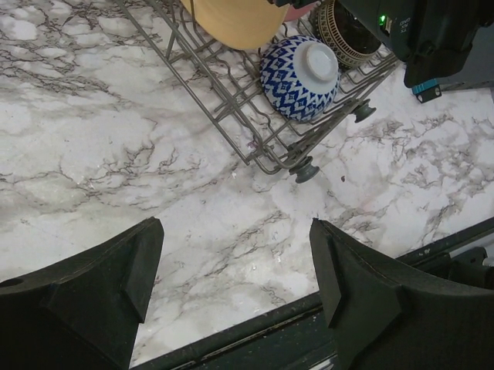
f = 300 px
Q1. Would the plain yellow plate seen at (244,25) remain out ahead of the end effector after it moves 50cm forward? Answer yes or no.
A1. No

